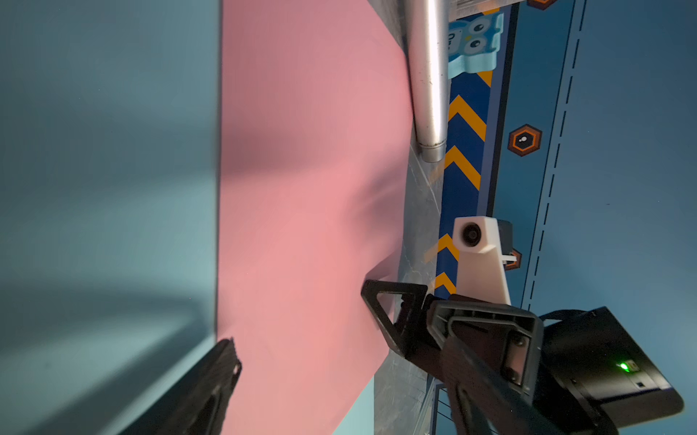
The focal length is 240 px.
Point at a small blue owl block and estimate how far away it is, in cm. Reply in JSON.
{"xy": [473, 37], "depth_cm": 22.8}
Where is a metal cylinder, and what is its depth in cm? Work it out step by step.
Position in the image: (434, 71)
Edges: (410, 80), (448, 81)
Apparent size = sqrt((448 - 410)^2 + (81 - 80)^2) = 38 px
Physical size: about 3.3 cm
Distance from the camera = focal length * physical size / apparent size = 240 * 3.3 / 38 = 20.8 cm
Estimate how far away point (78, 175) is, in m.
0.065
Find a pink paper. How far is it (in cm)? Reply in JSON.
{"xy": [318, 103], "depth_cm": 13.5}
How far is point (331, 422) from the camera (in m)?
0.198
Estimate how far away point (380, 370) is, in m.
0.277
